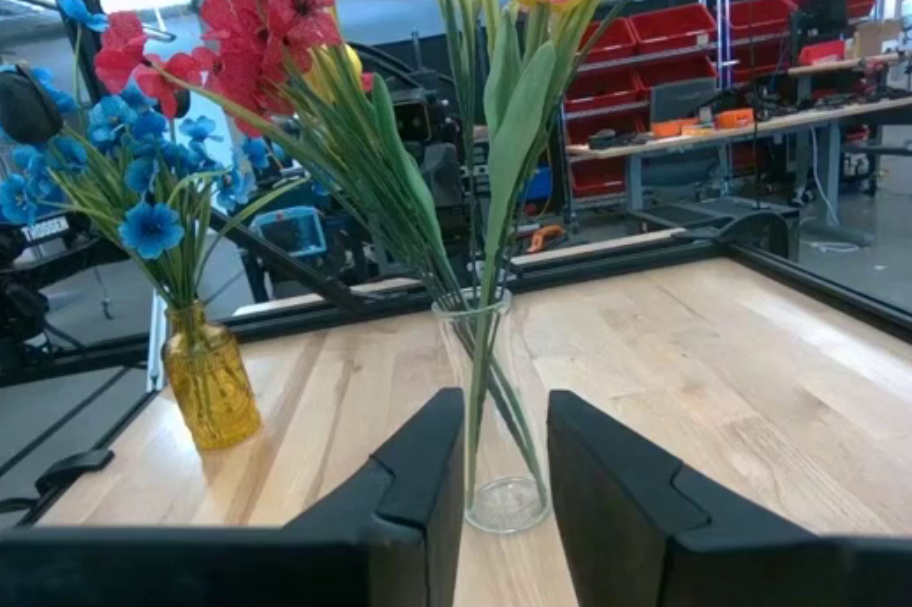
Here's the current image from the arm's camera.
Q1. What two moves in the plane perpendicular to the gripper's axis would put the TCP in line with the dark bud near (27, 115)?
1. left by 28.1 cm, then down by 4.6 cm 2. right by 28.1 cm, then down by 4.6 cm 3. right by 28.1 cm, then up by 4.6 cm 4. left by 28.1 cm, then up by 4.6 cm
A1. 4. left by 28.1 cm, then up by 4.6 cm

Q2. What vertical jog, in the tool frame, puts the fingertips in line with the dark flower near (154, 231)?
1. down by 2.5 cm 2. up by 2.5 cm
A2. 1. down by 2.5 cm

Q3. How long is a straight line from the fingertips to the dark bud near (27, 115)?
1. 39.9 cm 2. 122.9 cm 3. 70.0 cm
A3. 1. 39.9 cm

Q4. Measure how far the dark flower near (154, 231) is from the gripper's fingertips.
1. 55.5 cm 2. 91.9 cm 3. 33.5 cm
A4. 3. 33.5 cm

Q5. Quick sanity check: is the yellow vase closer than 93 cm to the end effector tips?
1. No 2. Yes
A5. 2. Yes

